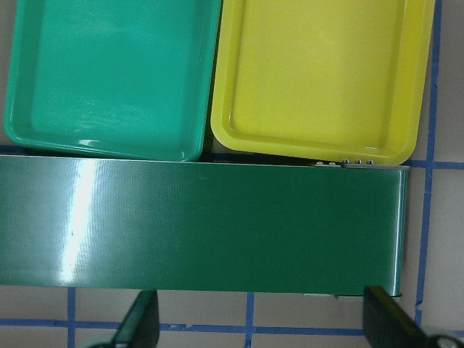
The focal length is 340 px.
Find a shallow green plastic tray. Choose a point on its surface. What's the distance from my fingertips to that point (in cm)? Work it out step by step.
Where the fingertips would meet: pixel (258, 295), depth ≈ 16.0 cm
Shallow green plastic tray: pixel (110, 75), depth ≈ 44.3 cm
Ahead = object depth - fingertip depth = 44.3 - 16.0 = 28.3 cm
Right of the fingertips ≈ -17.3 cm
Down from the fingertips ≈ -18.7 cm
Distance = √(ahead² + right² + down²) = √(28.3² + (-17.3)² + (-18.7)²) = 38.1 cm
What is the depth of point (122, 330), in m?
0.113
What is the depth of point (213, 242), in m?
0.388
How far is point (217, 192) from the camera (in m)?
0.386
